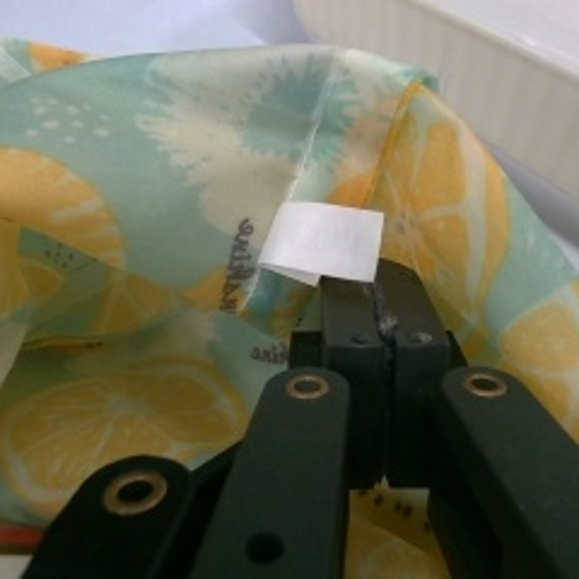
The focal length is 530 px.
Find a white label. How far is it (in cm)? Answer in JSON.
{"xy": [324, 242], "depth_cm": 9.6}
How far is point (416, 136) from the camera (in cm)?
9.2
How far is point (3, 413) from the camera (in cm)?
11.9
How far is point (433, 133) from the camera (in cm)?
9.1
